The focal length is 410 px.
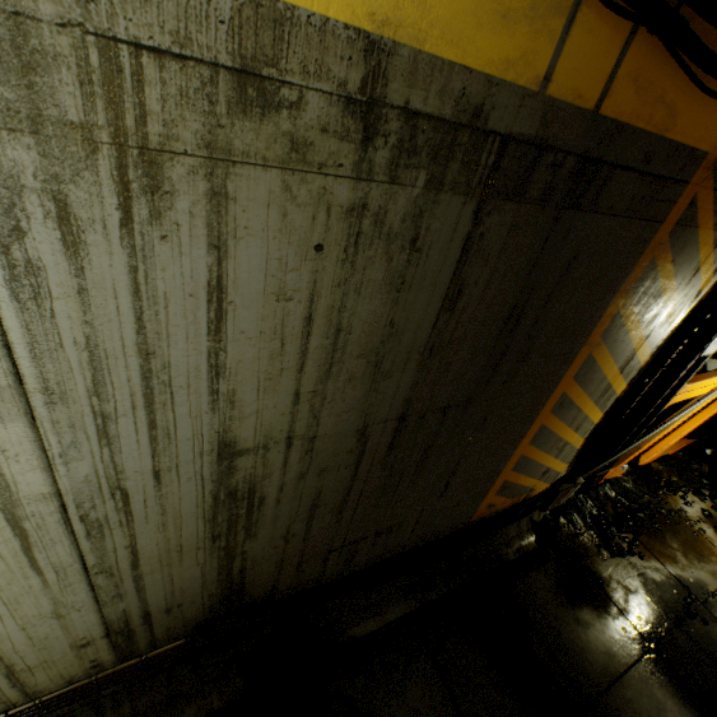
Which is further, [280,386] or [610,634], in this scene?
[610,634]

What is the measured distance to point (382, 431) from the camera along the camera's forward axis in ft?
9.89

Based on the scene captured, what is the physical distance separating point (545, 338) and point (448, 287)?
1.32 m

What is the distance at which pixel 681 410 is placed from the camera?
6.70 m

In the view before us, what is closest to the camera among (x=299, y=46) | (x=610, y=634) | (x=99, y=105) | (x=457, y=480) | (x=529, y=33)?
(x=99, y=105)

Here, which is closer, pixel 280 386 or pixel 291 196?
pixel 291 196

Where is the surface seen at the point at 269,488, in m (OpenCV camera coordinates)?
(-0.61, 0.91, 2.82)

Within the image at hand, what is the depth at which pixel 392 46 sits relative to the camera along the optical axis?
153 centimetres

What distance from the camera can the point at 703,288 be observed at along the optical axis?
13.3 ft

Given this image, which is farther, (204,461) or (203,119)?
(204,461)

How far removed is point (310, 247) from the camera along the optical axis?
1.87 metres

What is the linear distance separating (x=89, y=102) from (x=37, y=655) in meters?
3.45

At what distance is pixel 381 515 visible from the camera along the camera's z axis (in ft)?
12.7

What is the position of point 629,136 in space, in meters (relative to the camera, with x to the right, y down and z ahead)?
(1.56, -1.27, 2.32)

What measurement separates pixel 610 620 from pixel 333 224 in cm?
671

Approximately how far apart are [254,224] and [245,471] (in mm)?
1580

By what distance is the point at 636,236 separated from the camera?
2.95 metres

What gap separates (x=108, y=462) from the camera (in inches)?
82.3

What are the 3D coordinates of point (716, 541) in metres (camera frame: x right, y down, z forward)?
(6.59, 3.38, 7.07)

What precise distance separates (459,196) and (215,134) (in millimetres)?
1160

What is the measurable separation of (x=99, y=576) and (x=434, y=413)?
2.49m

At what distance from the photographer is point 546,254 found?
2624mm

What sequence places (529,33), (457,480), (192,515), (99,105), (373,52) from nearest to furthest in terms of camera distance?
(99,105) < (373,52) < (529,33) < (192,515) < (457,480)
